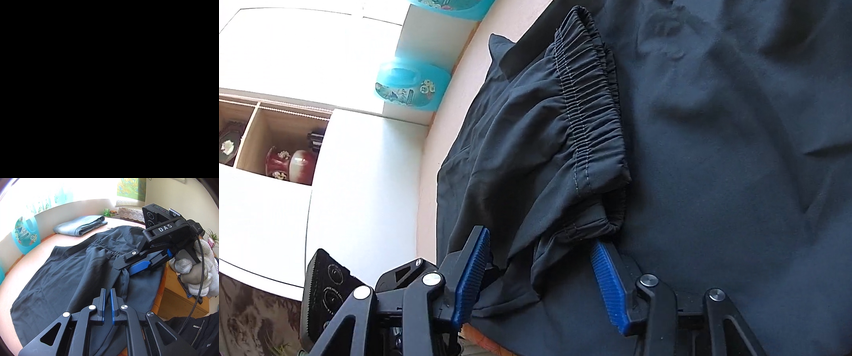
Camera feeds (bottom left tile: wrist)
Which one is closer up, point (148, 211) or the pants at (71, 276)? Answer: point (148, 211)
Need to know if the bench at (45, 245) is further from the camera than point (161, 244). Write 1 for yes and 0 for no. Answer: 1
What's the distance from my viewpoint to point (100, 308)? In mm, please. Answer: 75 mm
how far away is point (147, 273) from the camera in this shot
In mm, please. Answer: 179 mm
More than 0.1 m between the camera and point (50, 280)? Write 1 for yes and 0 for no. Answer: 1
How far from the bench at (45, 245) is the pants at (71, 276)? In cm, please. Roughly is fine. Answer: 31 cm
